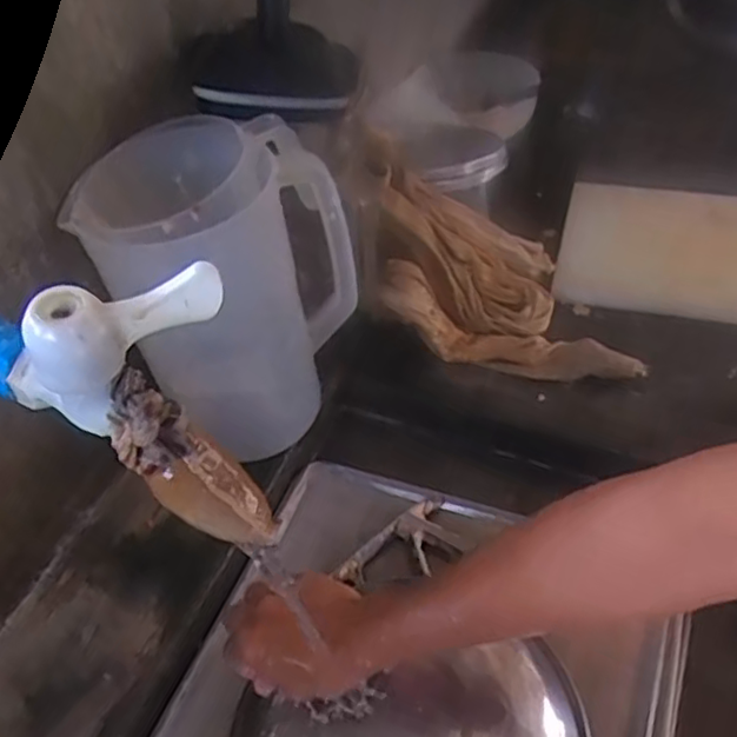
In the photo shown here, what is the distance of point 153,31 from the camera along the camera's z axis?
56.5 cm

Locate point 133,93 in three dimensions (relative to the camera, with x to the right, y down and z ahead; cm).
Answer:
(-18.3, -21.4, 56.1)

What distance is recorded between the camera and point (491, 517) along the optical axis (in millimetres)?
625

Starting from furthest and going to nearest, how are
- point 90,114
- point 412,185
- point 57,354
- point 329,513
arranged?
point 412,185
point 329,513
point 90,114
point 57,354

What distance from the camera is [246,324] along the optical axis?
1.821 ft

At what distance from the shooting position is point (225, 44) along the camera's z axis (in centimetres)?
59.1

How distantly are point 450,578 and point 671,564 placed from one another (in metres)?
0.120

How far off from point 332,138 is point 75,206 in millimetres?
210

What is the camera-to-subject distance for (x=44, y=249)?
20.90 inches

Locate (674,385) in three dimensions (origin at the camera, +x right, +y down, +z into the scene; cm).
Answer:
(28.8, 1.6, 67.9)

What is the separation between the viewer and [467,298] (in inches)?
28.48

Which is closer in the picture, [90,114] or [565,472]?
[90,114]

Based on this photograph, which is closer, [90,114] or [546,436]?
[90,114]

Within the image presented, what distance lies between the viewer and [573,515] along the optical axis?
0.357 metres

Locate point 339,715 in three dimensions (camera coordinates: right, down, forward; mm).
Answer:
(-18, 216, 449)

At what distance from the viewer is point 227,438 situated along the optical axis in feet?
2.032

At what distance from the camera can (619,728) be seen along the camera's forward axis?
1.664ft

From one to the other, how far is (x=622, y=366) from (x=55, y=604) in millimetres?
540

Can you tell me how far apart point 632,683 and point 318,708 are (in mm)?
229

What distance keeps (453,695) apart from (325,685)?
0.102 meters

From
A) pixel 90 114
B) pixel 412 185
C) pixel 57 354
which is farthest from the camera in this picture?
pixel 412 185

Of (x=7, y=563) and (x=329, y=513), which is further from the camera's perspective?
(x=329, y=513)

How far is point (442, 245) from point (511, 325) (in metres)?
0.107
